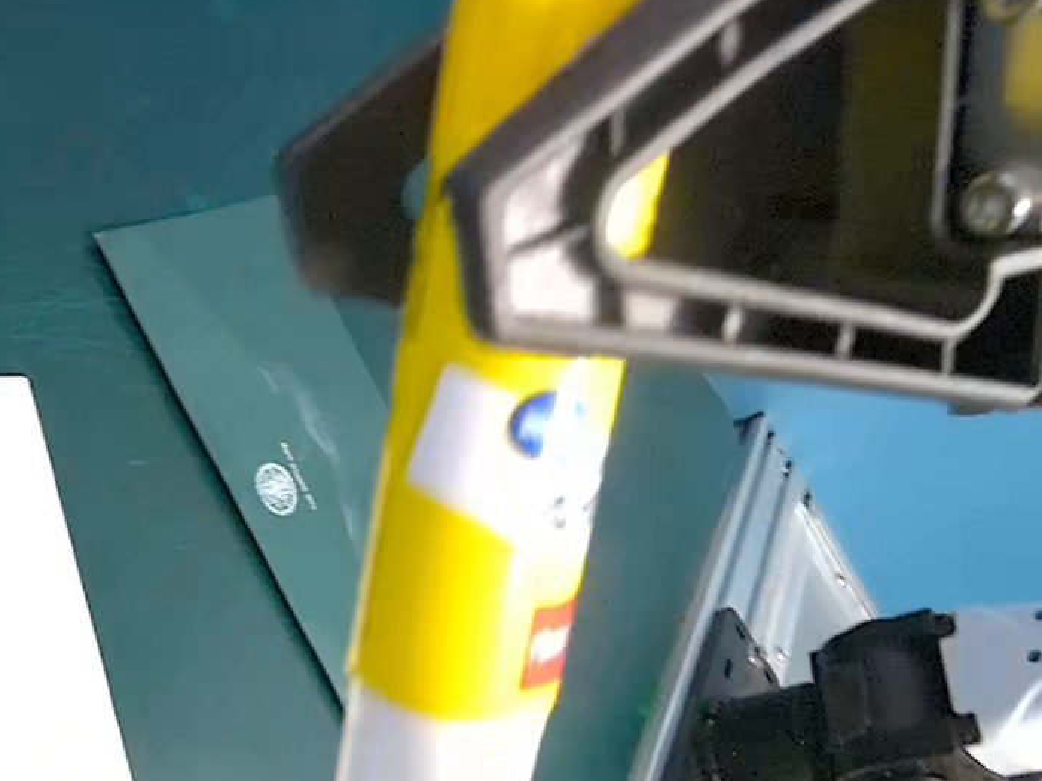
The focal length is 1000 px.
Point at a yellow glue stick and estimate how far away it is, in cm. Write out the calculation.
Pixel: (500, 430)
Edge pixels: (391, 419), (604, 452)
Apparent size = √((604 − 391)² + (452 − 419)²) = 216 px
Physical size ≈ 2.5 cm
Distance from the camera = focal length × physical size / apparent size = 1000 × 2.5 / 216 = 11.6 cm
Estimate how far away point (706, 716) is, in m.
0.543
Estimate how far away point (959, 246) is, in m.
0.124
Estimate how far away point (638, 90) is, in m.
0.098
